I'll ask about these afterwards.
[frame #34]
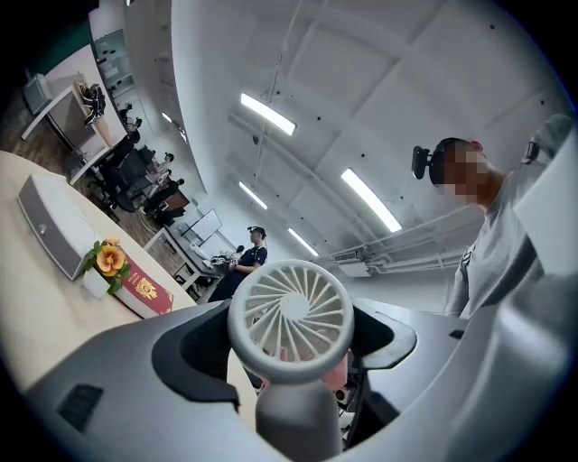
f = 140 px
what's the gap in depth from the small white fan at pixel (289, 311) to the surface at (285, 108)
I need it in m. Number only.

2.25

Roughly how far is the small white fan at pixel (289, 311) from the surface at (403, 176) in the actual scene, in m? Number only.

2.99

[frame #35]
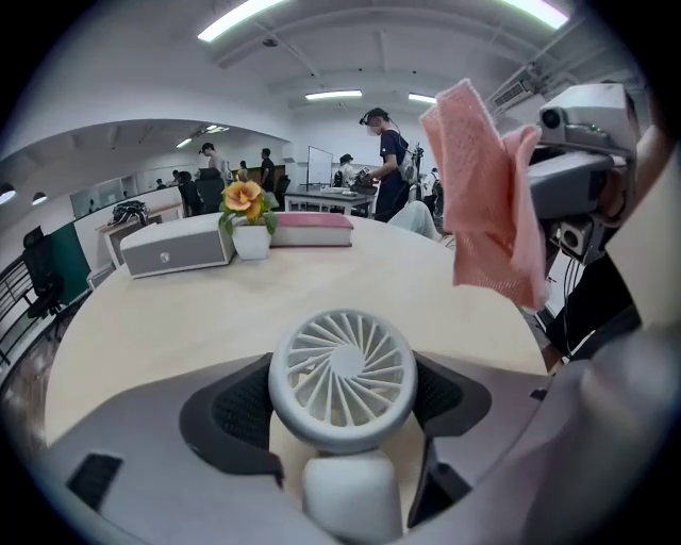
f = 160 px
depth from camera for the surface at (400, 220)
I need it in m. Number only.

0.80

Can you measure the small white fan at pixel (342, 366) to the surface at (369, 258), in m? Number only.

0.29

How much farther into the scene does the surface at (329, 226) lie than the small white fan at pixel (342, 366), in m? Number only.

0.28

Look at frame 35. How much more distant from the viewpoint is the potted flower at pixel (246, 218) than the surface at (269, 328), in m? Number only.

0.08

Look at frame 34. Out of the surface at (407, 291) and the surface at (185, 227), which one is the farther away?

surface at (185, 227)

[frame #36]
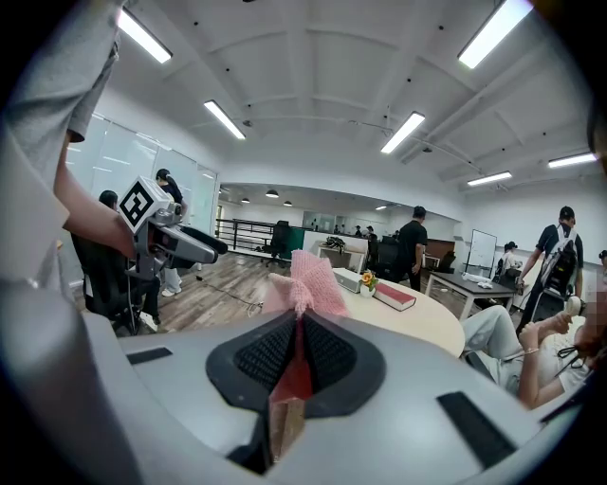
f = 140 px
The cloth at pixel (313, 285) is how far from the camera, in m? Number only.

0.13

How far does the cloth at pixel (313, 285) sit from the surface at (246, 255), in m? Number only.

4.37

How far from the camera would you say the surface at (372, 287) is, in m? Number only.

0.73

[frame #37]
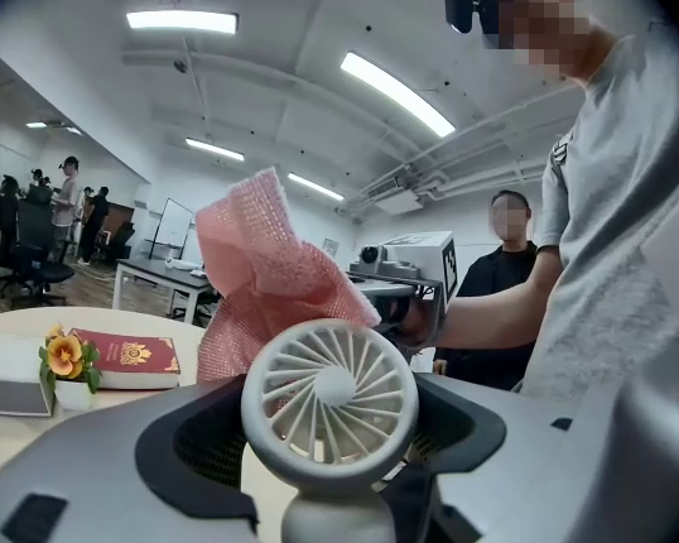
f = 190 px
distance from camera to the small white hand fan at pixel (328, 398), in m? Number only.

0.07

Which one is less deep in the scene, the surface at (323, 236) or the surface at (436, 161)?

surface at (436, 161)

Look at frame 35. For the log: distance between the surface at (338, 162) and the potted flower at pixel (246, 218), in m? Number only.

5.04

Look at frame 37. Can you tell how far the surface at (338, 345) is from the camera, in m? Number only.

0.08

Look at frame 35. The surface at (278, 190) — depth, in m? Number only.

4.43

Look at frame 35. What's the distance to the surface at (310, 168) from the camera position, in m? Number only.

3.61

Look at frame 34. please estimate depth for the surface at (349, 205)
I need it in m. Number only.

3.14

